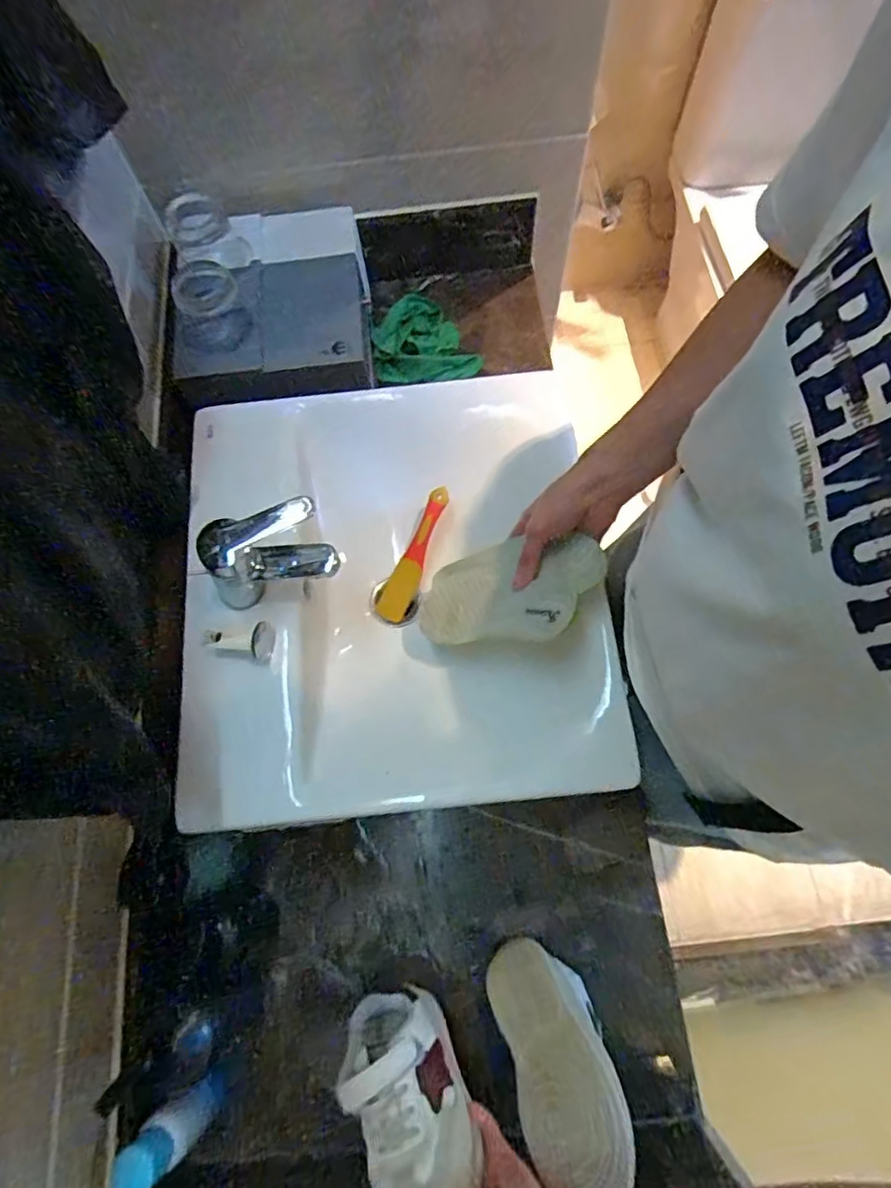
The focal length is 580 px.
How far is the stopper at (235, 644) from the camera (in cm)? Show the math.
Opposite edges: (206, 645), (275, 632)
True span parallel to the image plane ≈ 6.9 cm
Span in the image = sqrt((275 - 206)^2 + (645 - 632)^2) = 70 px
Depth = focal length * true span / span in the image = 580 * 6.9 / 70 = 57.2 cm
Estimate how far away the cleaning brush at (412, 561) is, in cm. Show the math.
Opposite edges: (437, 488), (393, 625)
True span parallel to the image plane ≈ 17.0 cm
Span in the image = sqrt((437 - 393)^2 + (625 - 488)^2) = 144 px
Depth = focal length * true span / span in the image = 580 * 17.0 / 144 = 68.5 cm
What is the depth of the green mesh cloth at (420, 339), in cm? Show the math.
Opposite edges: (372, 359), (483, 359)
True span parallel to the image plane ≈ 15.7 cm
Span in the image = 483 - 372 = 111 px
Depth = focal length * true span / span in the image = 580 * 15.7 / 111 = 82.0 cm
